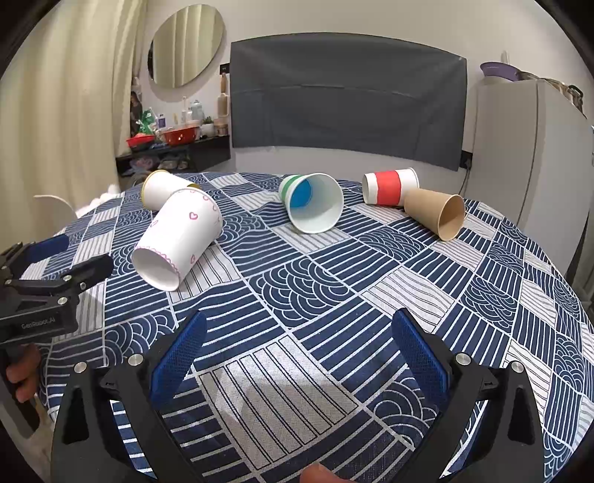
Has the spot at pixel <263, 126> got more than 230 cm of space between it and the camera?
Nope

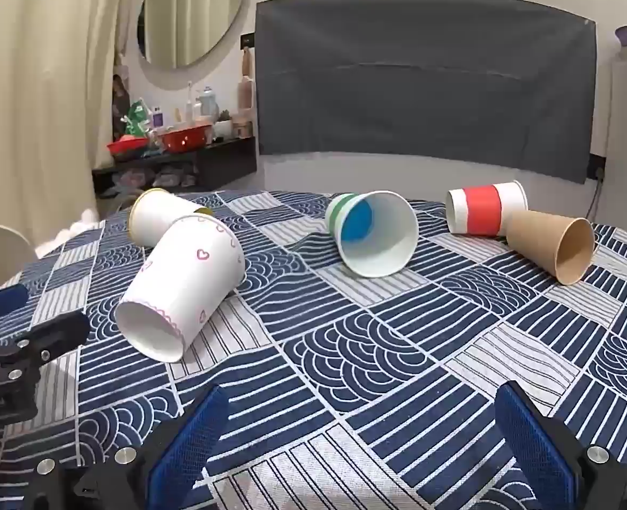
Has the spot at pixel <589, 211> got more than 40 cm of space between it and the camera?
Yep

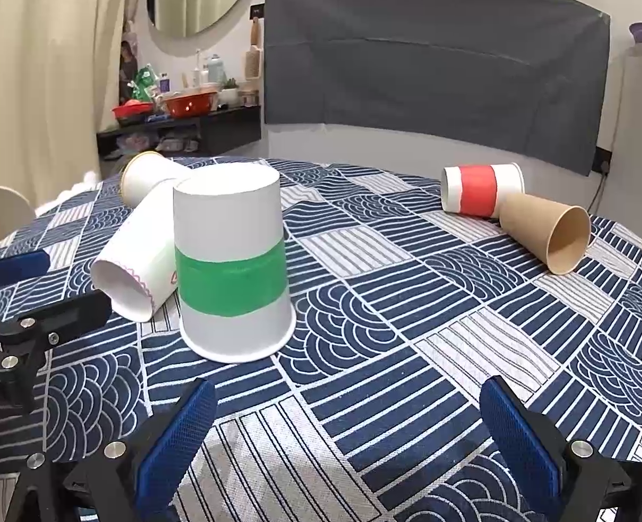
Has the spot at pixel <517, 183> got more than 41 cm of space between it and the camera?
Nope

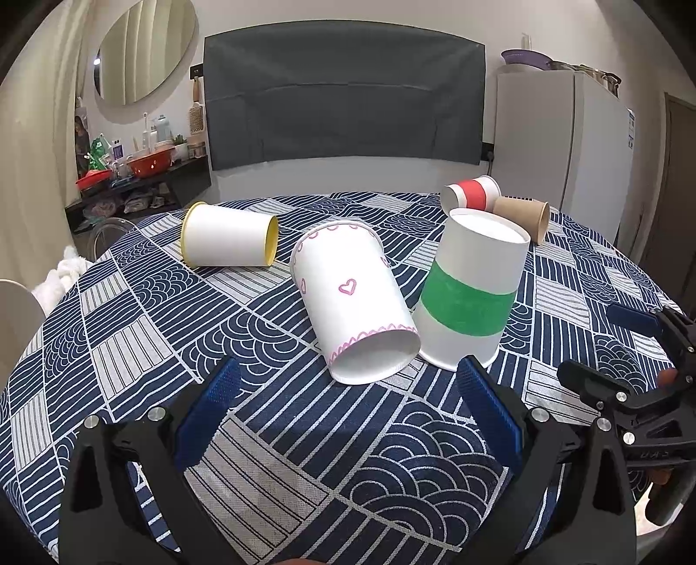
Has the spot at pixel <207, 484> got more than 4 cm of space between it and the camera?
Yep

